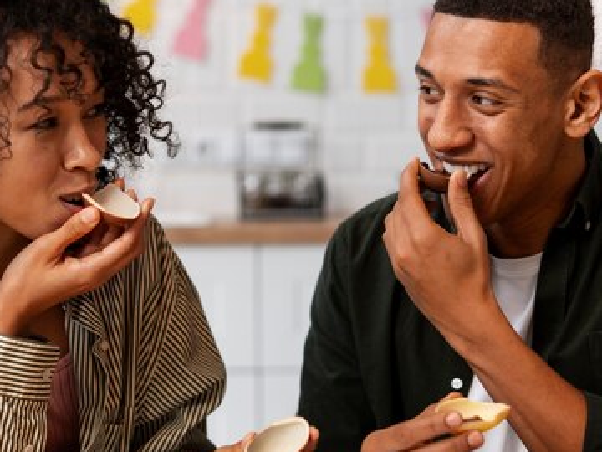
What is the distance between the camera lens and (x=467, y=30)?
6.13 ft

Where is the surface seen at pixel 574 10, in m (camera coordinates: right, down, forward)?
(0.36, -0.29, 1.92)

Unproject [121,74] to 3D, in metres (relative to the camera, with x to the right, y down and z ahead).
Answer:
(-0.23, -0.20, 1.84)

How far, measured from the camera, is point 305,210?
4.26m

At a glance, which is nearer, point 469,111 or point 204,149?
point 469,111

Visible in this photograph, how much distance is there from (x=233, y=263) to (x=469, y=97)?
6.92 ft

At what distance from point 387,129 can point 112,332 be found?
277 cm

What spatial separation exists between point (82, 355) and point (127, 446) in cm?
15

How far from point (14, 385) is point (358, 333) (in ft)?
1.97

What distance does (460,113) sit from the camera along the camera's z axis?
6.11ft

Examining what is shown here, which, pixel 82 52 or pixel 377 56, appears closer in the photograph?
pixel 82 52

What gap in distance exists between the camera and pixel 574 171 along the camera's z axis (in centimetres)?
200

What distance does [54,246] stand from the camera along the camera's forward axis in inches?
64.3

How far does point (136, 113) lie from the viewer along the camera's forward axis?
1.94 meters

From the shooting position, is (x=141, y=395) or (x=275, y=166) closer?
(x=141, y=395)

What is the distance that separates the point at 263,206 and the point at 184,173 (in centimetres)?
40

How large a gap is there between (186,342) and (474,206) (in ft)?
1.41

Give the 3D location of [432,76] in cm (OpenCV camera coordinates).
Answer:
(17, -20, 188)

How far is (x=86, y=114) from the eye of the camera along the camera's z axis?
1736 millimetres

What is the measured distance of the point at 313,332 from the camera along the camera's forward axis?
2.11m

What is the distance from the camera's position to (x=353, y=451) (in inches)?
80.9
